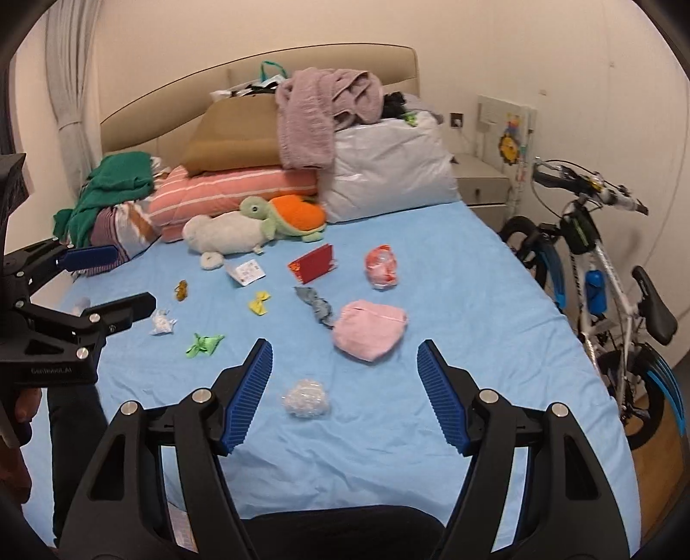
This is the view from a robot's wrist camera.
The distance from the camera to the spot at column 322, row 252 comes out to 0.598 m.
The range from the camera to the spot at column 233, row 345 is 0.502 m.
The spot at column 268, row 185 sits 0.755 m from the camera.
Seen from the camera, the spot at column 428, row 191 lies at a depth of 0.816 m.
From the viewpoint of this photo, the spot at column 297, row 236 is 0.774 m away.
